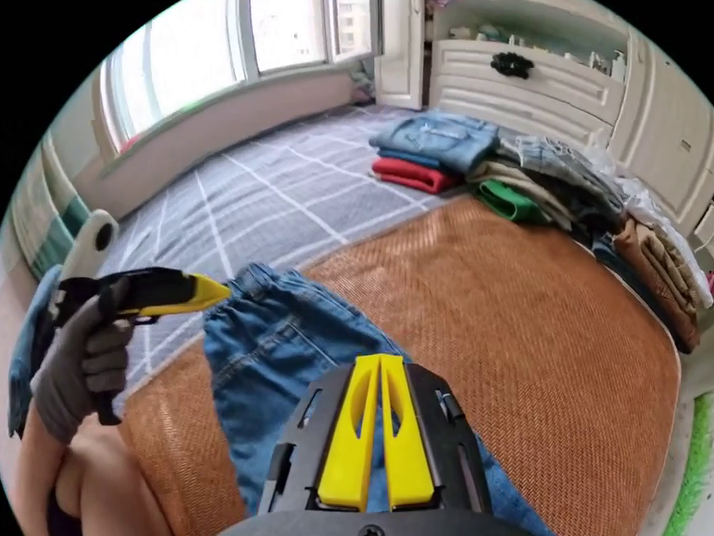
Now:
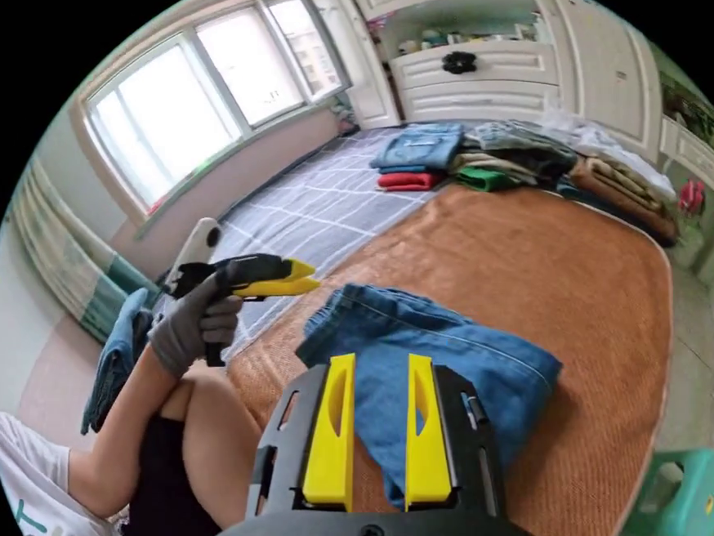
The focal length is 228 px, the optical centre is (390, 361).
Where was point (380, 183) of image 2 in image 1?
[375, 167]
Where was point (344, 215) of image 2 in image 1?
[317, 198]
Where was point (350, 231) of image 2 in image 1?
[315, 226]
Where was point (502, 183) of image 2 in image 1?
[532, 216]
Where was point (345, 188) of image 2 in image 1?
[332, 163]
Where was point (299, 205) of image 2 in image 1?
[272, 170]
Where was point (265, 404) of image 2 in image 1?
[162, 487]
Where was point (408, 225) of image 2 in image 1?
[397, 241]
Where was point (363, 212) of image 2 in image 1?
[342, 200]
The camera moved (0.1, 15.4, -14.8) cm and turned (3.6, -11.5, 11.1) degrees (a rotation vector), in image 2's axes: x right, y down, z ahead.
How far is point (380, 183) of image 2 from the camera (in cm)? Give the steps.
Match in image 1: (375, 167)
Lens distortion: too large to triangulate
Depth ~ 66.8 cm
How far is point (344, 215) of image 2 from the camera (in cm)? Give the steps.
Match in image 1: (317, 198)
Lens distortion: too large to triangulate
Depth ~ 67.0 cm
